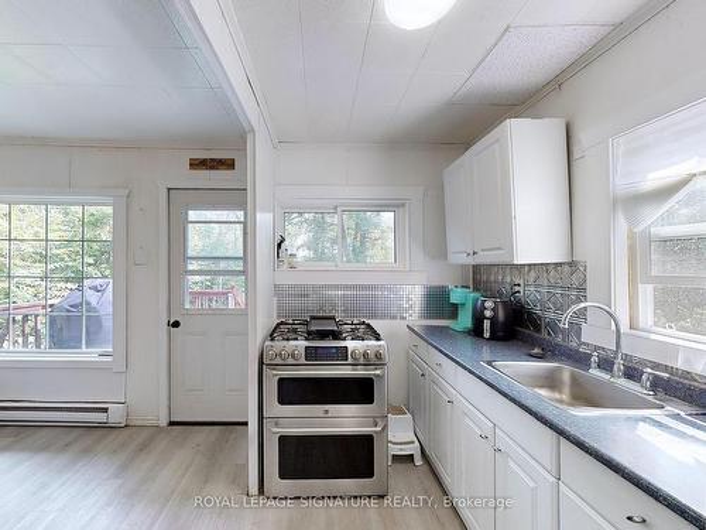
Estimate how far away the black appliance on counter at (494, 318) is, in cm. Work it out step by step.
Edges: (495, 297), (495, 340)
Actual span ≈ 26.7 cm
Span in pixels = 340 − 297 = 43 px
Focal length ≈ 420 px
Depth = focal length × actual span / span in pixels = 420 × 26.7 / 43 = 260.8 cm
